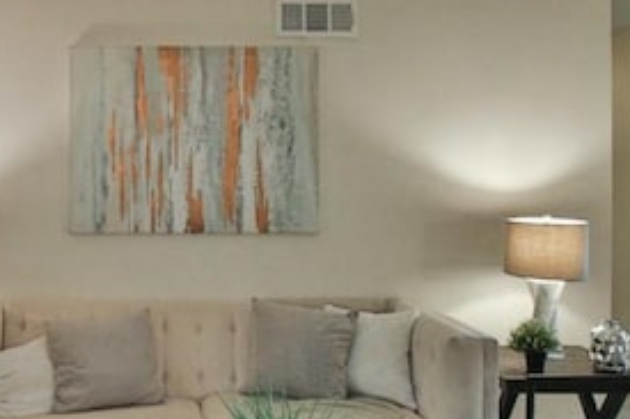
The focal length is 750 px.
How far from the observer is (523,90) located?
4.07 metres

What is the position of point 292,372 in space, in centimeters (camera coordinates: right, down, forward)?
(-11, 71, 329)

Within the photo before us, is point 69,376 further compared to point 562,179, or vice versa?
point 562,179

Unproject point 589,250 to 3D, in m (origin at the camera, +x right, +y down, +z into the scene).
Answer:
(1.37, 0.21, 4.09)

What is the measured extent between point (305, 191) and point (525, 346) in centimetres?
124

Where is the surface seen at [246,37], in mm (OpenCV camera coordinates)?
(-357, -867, 3802)

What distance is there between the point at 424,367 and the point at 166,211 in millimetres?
1435

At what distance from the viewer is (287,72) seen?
3.80 m

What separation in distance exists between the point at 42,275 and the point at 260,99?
1411 mm

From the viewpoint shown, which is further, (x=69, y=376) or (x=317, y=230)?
(x=317, y=230)

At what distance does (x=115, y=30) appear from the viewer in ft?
12.1

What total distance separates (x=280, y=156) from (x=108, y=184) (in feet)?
2.86

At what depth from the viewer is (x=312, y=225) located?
3848 mm

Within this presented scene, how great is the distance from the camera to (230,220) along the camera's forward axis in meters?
3.76

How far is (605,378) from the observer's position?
331cm

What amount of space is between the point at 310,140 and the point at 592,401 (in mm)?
1739

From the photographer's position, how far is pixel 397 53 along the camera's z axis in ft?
12.9

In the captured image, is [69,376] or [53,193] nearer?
[69,376]

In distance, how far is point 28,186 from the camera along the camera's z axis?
362 centimetres

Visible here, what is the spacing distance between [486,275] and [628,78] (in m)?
2.39

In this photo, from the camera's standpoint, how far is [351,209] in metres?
3.91
